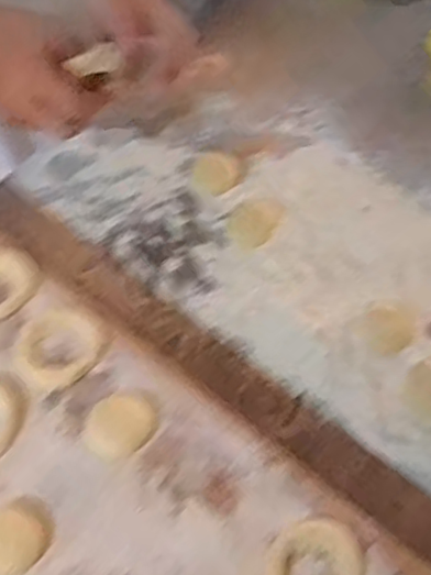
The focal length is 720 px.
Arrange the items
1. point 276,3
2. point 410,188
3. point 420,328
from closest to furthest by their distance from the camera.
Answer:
point 420,328, point 410,188, point 276,3

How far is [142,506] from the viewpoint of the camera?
1.655ft

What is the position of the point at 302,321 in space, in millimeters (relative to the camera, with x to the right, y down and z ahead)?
(75, 29, 619)

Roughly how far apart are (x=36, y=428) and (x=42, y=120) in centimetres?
25.5

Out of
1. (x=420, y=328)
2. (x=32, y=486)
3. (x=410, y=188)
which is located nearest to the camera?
(x=32, y=486)

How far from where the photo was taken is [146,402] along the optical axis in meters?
0.538

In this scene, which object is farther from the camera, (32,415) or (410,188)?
(410,188)

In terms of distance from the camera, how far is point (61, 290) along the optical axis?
581 millimetres

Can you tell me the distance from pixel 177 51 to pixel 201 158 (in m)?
0.121

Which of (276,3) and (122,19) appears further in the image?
(276,3)

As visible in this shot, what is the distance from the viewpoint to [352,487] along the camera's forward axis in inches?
22.68

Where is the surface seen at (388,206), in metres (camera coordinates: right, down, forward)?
(0.164, -0.077, 0.677)

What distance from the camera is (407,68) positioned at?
0.777 meters

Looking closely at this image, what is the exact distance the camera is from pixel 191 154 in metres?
0.724

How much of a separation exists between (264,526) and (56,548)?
140 millimetres

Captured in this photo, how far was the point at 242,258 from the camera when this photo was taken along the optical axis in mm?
669

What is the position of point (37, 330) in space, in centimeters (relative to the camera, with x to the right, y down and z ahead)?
(-13.5, 3.2, 56.6)

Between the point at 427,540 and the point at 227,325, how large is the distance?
237mm

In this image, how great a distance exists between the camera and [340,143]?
2.367 feet

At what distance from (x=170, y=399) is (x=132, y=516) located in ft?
0.279

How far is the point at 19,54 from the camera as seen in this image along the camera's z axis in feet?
2.014

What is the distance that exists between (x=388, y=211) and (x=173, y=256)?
0.207 meters
